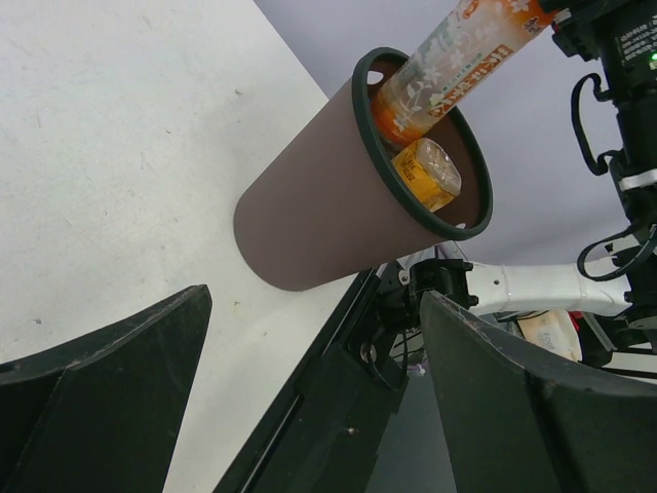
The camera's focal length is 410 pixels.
The lateral move that lines the hand up with the dark brown bin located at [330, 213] is 6 millimetres right.
With respect to the fingers, the yellow-labelled bottle located at [423, 164] is located on the right.
For the fingertips to be even with the yellow-labelled bottle located at [423, 164], the arm must advance 205 millimetres.
The fingertips would come level with the dark brown bin after a forward move of 187 millimetres.
